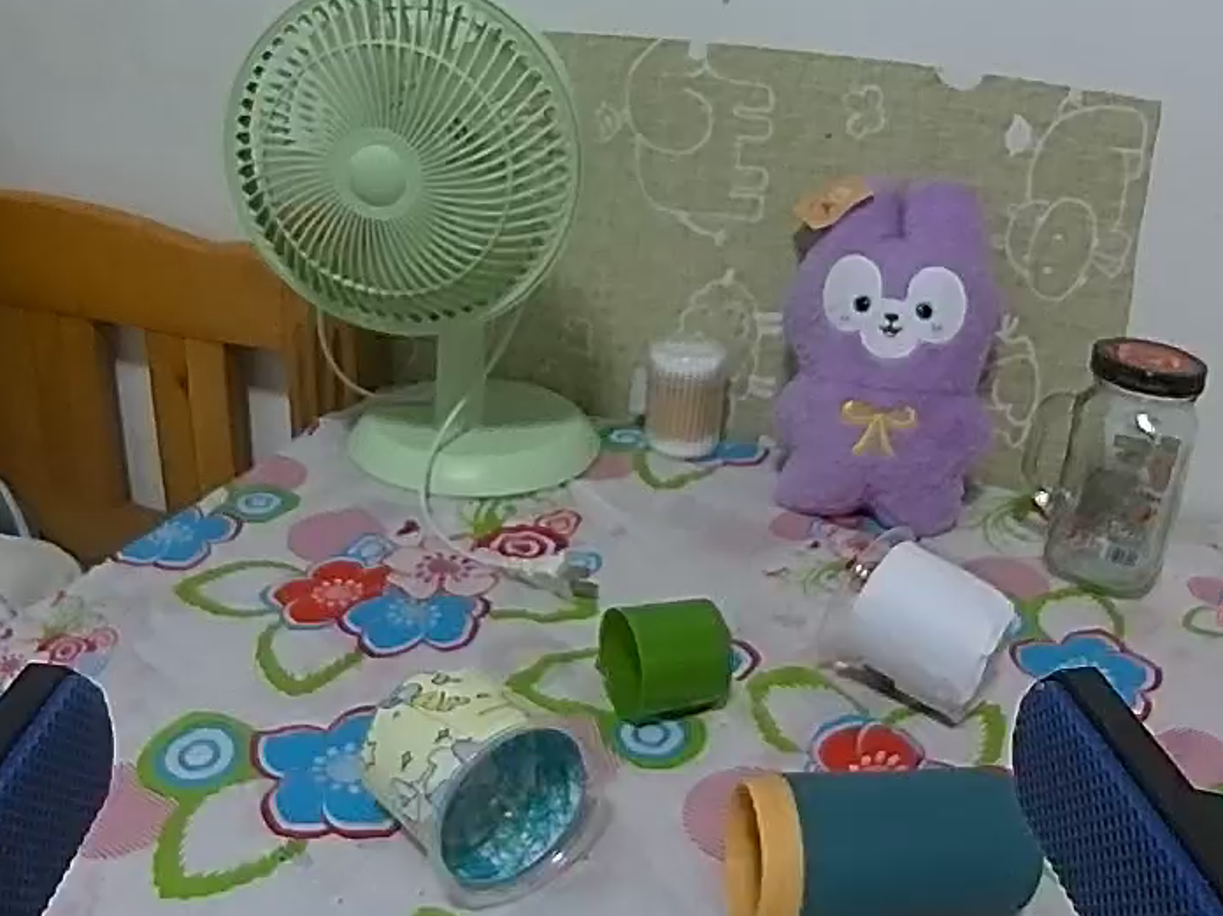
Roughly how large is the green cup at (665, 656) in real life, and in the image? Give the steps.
Actual span ≈ 5.5 cm
Edges: (656, 602), (677, 720)
Span in the image = √((677 - 656)² + (720 - 602)²) = 120 px
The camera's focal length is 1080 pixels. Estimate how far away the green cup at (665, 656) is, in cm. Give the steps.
Distance = focal length · actual span / span in the image = 1080 · 5.5 / 120 = 49.5 cm
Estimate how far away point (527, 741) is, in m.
0.370
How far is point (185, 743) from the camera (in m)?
0.437
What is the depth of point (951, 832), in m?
0.334
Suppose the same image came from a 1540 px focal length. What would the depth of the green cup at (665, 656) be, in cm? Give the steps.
Distance = focal length · actual span / span in the image = 1540 · 5.5 / 120 = 70.6 cm
